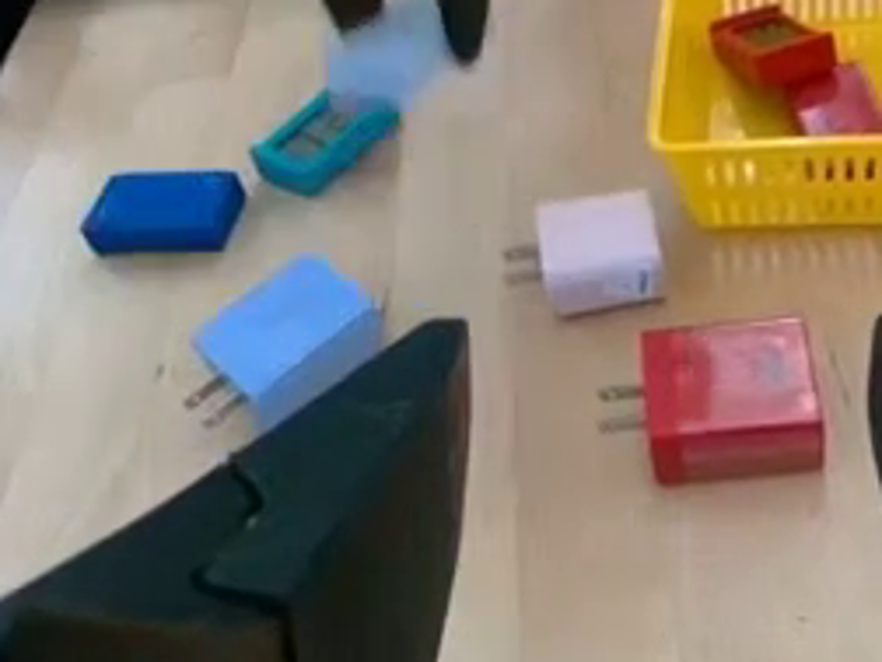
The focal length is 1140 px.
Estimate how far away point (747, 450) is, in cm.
35.4
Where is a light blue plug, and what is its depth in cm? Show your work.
Position in the image: (288, 331)
Edge pixels: (224, 384), (361, 287)
Span in the image = sqrt((361 - 224)^2 + (384 - 287)^2) = 168 px
Real span: about 5.8 cm
Distance = focal length * real span / span in the image = 1140 * 5.8 / 168 = 39.4 cm
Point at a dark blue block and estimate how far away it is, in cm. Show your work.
Position in the image: (166, 211)
Edge pixels: (84, 214), (242, 207)
Span in the image = sqrt((242 - 84)^2 + (214 - 207)^2) = 158 px
Real span: about 6.9 cm
Distance = focal length * real span / span in the image = 1140 * 6.9 / 158 = 49.8 cm
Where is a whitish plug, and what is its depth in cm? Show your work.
Position in the image: (596, 253)
Edge pixels: (541, 262), (658, 243)
Span in the image = sqrt((658 - 541)^2 + (262 - 243)^2) = 119 px
Real span: about 4.3 cm
Distance = focal length * real span / span in the image = 1140 * 4.3 / 119 = 41.2 cm
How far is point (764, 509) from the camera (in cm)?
35.6
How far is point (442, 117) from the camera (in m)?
0.524
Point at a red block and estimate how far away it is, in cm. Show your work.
Position in the image: (726, 397)
Edge pixels: (641, 409), (818, 391)
Span in the image = sqrt((818 - 641)^2 + (409 - 391)^2) = 178 px
Real span: about 5.6 cm
Distance = focal length * real span / span in the image = 1140 * 5.6 / 178 = 35.9 cm
